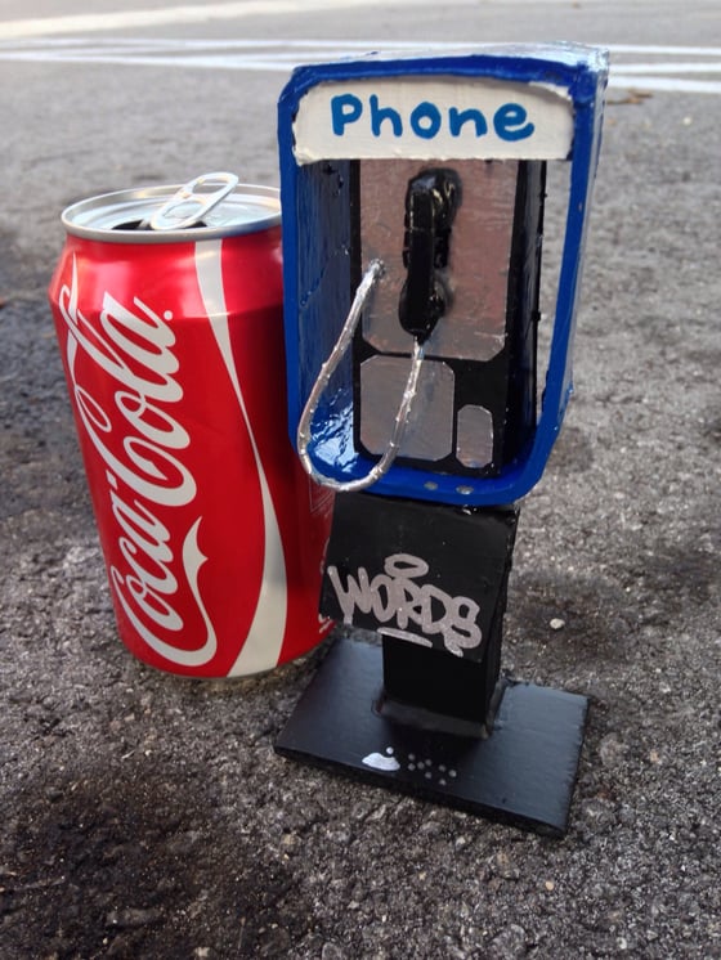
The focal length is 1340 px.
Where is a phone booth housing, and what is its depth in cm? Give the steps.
Pixel: (431, 398)
Endpoints: (431, 57), (438, 797)
Span in pixels = sqrt((438 - 431)^2 + (797 - 57)^2) = 740 px
Actual span ≈ 16.6 cm
Depth = focal length * actual span / span in pixels = 1340 * 16.6 / 740 = 30.1 cm
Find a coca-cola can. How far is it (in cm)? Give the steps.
Pixel: (192, 426)
Endpoints: (153, 187), (231, 673)
Span in pixels = sqrt((231 - 153)^2 + (673 - 187)^2) = 492 px
Actual span ≈ 12.3 cm
Depth = focal length * actual span / span in pixels = 1340 * 12.3 / 492 = 33.5 cm
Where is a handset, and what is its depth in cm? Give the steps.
Pixel: (426, 249)
Endpoints: (417, 340), (435, 169)
Span in pixels = sqrt((435 - 417)^2 + (340 - 169)^2) = 172 px
Actual span ≈ 3.5 cm
Depth = focal length * actual span / span in pixels = 1340 * 3.5 / 172 = 27.3 cm
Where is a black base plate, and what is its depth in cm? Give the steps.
Pixel: (443, 754)
Endpoints: (296, 710), (574, 775)
Span in pixels = sqrt((574 - 296)^2 + (775 - 710)^2) = 285 px
Actual span ≈ 7.4 cm
Depth = focal length * actual span / span in pixels = 1340 * 7.4 / 285 = 34.8 cm
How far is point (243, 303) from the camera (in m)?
0.32
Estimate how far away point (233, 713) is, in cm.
36.3
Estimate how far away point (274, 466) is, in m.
0.34
